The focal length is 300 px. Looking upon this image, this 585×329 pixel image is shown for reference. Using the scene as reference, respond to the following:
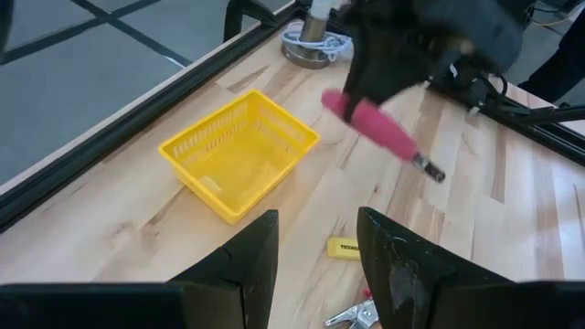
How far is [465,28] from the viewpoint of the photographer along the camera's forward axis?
0.156 m

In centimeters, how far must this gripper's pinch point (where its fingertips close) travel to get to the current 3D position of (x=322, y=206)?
27.1

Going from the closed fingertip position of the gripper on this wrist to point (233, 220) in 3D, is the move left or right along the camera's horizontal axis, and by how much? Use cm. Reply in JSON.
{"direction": "left", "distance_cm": 7.4}

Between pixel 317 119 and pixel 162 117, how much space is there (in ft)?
0.749

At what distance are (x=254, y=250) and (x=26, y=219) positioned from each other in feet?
1.101

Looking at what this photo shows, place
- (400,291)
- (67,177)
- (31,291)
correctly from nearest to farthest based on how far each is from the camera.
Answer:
(31,291) < (400,291) < (67,177)

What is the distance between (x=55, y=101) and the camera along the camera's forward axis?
1389 mm

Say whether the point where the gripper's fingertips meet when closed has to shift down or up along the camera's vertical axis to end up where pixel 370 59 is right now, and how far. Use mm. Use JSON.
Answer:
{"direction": "up", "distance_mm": 105}

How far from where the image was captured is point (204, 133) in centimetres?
35.1

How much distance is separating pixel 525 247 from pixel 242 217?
401 millimetres

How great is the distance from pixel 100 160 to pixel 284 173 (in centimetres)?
21.7

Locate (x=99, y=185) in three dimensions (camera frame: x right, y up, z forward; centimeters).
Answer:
(-21.6, -2.0, 32.5)

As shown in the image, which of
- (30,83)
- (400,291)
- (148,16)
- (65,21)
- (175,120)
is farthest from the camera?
(148,16)

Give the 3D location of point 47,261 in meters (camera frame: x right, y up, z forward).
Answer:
(-0.229, -0.087, 0.271)

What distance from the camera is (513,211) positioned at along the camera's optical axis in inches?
17.92

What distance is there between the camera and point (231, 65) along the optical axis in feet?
1.642

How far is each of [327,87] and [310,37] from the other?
9.5 centimetres

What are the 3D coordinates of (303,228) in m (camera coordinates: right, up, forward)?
(0.010, -0.072, 0.354)

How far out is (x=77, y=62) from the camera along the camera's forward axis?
156.5cm

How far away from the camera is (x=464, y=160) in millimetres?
499

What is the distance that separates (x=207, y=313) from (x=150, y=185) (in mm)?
338

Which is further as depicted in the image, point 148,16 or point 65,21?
point 148,16

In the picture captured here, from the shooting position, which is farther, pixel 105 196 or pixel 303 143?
pixel 303 143

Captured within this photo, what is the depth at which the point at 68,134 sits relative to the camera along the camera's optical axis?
4.286 feet

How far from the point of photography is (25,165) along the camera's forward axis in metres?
1.178

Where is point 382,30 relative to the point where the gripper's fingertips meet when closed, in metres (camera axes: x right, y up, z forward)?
(0.057, 0.123, 0.114)

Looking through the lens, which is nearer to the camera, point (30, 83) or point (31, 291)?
point (31, 291)
